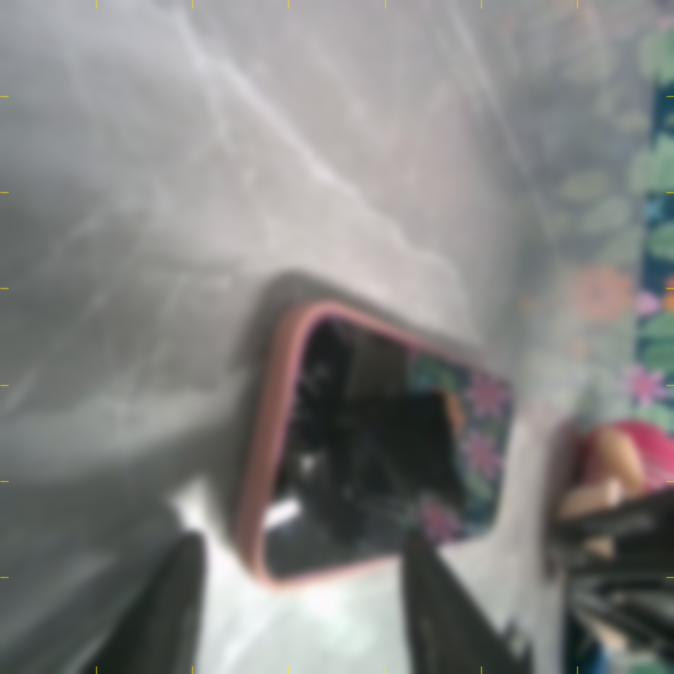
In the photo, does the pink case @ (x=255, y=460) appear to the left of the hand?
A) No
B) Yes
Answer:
B
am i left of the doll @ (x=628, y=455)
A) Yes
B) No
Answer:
A
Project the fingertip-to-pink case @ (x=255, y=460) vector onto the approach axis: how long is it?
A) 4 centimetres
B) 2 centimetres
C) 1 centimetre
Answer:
B
